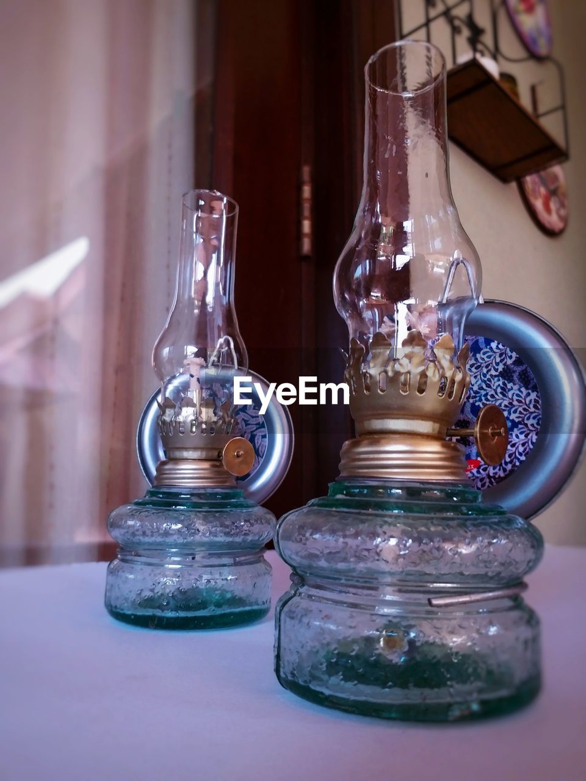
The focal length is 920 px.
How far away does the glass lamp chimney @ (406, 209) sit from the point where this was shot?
32.2 centimeters
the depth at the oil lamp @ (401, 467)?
28.0 centimeters
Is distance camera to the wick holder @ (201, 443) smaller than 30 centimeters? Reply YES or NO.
NO
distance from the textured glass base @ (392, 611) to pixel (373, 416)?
6.2 centimeters
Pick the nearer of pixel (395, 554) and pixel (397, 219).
pixel (395, 554)
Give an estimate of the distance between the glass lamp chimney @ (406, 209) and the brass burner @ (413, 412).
7.8 centimeters
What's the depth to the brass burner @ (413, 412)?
28.6 centimeters
